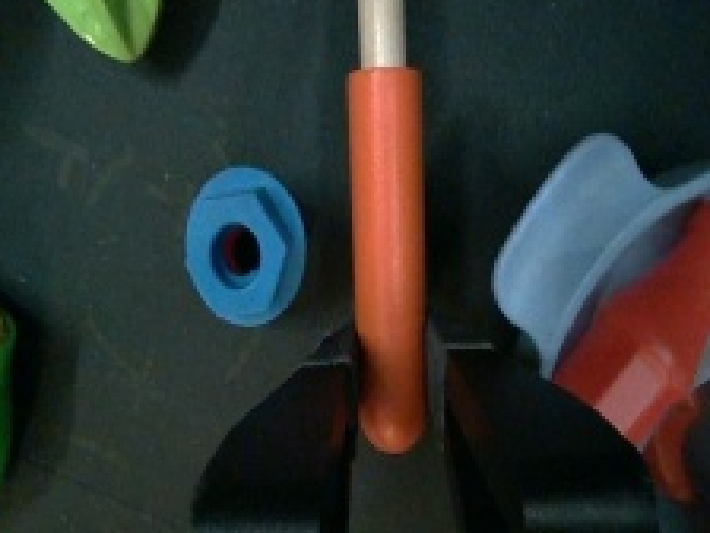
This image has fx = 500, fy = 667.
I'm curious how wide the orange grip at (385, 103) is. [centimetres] Roughly 1.7 centimetres.
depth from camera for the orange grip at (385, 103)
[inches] 4.7 inches or so.
